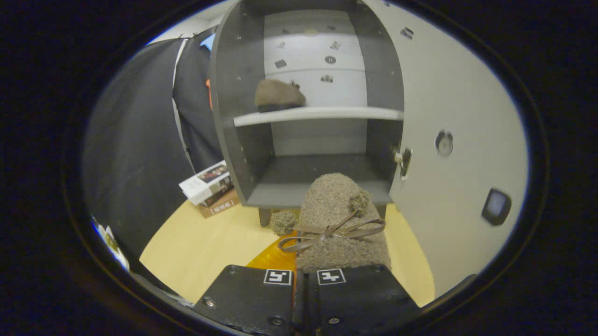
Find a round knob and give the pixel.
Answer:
[444, 142]

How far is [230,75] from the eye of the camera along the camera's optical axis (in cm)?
22.8

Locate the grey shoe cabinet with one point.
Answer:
[233, 107]

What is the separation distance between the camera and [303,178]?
40.7 centimetres

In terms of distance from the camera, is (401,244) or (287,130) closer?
(401,244)

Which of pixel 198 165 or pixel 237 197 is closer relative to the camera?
pixel 237 197

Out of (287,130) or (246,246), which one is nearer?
(246,246)

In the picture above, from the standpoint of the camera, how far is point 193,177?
0.49 metres

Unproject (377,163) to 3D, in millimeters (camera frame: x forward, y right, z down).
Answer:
(404, 212, -36)

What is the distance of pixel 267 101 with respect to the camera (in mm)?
252

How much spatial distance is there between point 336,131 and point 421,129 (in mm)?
342

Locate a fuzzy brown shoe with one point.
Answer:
(337, 219)

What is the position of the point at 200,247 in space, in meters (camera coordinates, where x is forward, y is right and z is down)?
(0.318, -0.299, 0.242)

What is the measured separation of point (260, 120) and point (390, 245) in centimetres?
43.7

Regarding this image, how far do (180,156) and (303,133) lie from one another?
79.4 centimetres

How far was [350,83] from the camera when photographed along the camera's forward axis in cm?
40.7

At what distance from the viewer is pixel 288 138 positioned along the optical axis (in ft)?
1.72

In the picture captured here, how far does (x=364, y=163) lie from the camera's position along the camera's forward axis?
0.45m

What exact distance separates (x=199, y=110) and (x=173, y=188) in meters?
0.56

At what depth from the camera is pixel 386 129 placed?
320 mm
